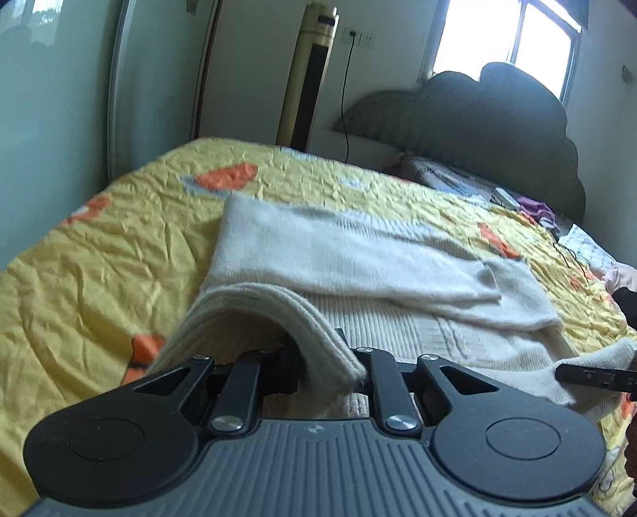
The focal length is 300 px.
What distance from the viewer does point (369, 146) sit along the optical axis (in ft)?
4.829

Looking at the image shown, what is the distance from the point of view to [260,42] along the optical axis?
3.918 feet

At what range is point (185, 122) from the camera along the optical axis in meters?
1.287

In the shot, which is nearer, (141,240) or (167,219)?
(141,240)

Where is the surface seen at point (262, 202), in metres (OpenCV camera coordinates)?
(-0.069, -0.080, 0.380)

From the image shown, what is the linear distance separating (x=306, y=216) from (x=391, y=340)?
237 mm

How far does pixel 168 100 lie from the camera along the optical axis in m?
1.021

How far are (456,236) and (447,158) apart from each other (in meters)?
1.190

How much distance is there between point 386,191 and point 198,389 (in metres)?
0.673

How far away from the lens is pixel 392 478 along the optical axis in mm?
44

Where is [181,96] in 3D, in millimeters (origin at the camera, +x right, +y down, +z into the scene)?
(-626, -785, 1132)

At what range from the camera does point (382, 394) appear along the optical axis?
6.8 centimetres

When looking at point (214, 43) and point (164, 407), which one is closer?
point (164, 407)

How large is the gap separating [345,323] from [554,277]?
579 millimetres

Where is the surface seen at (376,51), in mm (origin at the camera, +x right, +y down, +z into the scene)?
(311, -1086, 1222)

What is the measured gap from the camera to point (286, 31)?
116.2 centimetres

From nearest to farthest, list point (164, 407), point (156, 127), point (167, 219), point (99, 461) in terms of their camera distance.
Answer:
point (99, 461) < point (164, 407) < point (167, 219) < point (156, 127)

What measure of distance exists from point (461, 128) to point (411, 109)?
318mm

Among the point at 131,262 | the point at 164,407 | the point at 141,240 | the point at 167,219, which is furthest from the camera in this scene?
the point at 167,219

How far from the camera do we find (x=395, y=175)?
1411mm

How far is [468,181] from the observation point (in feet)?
4.205

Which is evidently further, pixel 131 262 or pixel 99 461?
pixel 131 262

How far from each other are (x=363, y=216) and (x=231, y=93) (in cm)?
130.1
